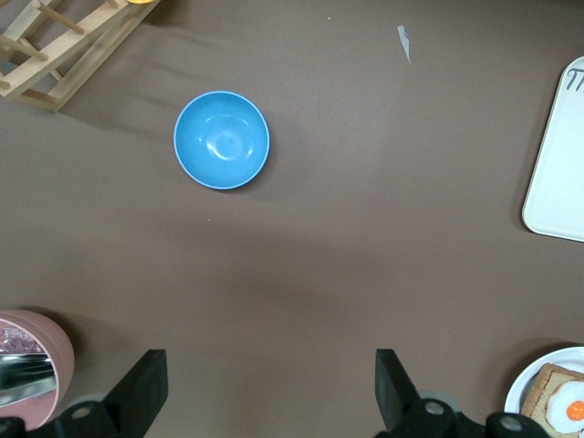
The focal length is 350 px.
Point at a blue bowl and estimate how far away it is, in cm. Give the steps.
Pixel: (222, 136)
Edge pixels: (221, 91), (221, 189)
Size in pixels = 189 − 91 = 98 px
Actual size ≈ 13.6 cm
Depth = focal length × actual size / size in pixels = 350 × 13.6 / 98 = 48.6 cm
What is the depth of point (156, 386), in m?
0.140
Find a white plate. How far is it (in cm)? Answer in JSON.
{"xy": [568, 358], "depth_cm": 56.0}
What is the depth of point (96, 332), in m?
0.594
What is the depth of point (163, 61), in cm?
52.5
